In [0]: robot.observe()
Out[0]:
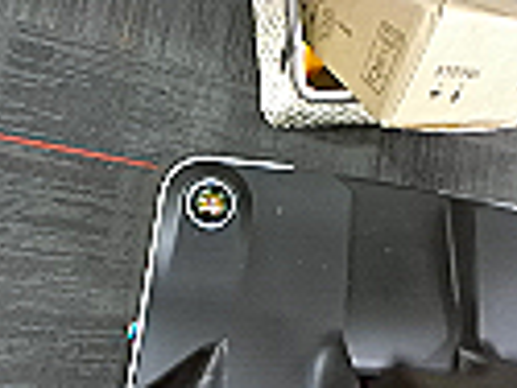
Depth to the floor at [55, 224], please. 62.2 cm
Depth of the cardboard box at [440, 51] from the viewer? 41.5 cm
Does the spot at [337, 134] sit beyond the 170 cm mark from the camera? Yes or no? no
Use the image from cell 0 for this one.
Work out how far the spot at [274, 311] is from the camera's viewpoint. 41.1 cm
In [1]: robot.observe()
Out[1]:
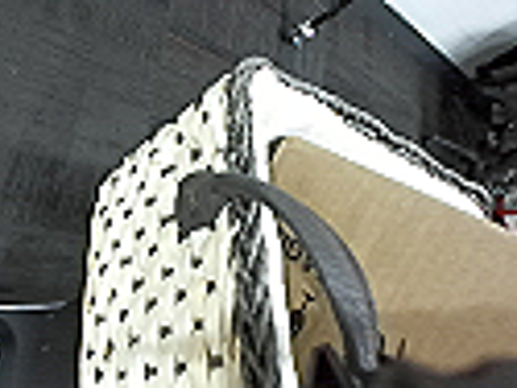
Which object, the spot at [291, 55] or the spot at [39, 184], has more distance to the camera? the spot at [291, 55]
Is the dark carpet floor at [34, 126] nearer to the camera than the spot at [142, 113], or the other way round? the dark carpet floor at [34, 126]
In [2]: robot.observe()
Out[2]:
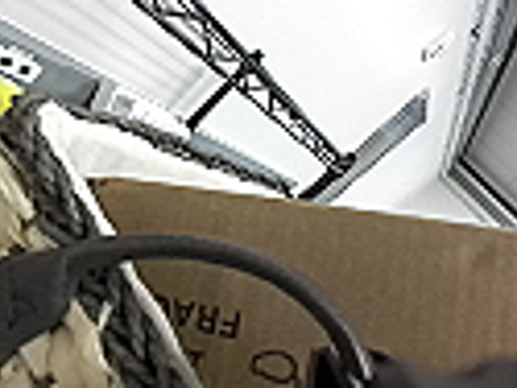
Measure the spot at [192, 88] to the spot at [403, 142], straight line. 169.7 cm
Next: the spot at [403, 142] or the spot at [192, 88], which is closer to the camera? the spot at [192, 88]
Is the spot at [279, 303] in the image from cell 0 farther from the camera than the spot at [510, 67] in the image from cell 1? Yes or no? no
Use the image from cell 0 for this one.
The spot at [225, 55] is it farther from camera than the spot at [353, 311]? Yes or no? yes
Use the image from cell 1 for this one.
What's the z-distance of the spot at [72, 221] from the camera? 79.3 cm
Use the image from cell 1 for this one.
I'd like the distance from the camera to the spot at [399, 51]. 182.6 cm
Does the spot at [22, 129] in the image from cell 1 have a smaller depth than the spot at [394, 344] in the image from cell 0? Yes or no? no
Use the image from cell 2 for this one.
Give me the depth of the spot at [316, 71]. 108.9 cm
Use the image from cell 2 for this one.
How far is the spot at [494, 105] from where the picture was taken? 275.8 cm
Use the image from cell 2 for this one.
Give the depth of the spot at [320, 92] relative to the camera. 119.7 cm
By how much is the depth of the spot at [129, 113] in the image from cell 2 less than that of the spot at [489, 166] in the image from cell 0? 19.1 cm
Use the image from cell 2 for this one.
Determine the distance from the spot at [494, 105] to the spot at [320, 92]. 225.7 cm
